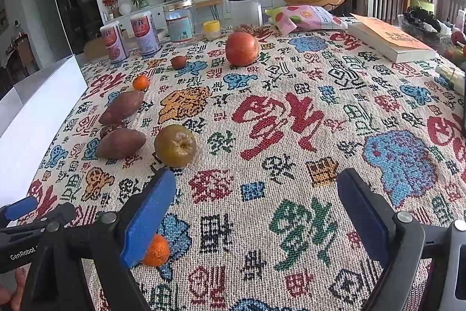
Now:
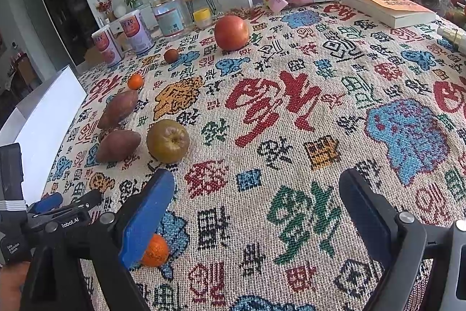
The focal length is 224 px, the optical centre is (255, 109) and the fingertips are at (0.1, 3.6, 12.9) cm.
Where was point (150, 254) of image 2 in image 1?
[152, 254]
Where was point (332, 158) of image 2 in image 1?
[332, 178]
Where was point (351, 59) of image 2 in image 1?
[353, 88]
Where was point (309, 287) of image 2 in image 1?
[306, 293]
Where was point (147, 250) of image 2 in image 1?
[150, 250]
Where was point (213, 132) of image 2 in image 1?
[219, 142]
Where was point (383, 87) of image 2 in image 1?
[381, 117]
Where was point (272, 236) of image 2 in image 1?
[274, 244]
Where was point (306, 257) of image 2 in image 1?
[305, 265]
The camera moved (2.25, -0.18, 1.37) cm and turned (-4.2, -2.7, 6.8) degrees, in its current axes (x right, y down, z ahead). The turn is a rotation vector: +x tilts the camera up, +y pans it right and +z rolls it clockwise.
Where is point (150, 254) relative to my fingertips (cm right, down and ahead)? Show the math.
Same point in image 1: (152, 254)
Lens distortion: too large to triangulate
Depth by eye ≈ 13.9 cm
Right of the camera ≈ -8.5 cm
Down from the camera ≈ 11.8 cm
From the fingertips = (right, down, depth) - fingertips = (-8.5, 11.8, 13.9) - (0.1, 3.6, 12.9) = (-8.6, 8.2, 1.0) cm
Would the fingertips close on that exact spot? no
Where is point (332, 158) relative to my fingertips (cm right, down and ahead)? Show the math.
Same point in image 1: (332, 178)
Lens distortion: too large to triangulate
Depth by eye ≈ 19.6 cm
Right of the camera ≈ 7.2 cm
Down from the camera ≈ 4.6 cm
From the fingertips = (right, down, depth) - fingertips = (7.2, 4.6, 19.6) - (0.1, 3.6, 12.9) = (7.1, 1.0, 6.7) cm
Would the fingertips close on that exact spot? no
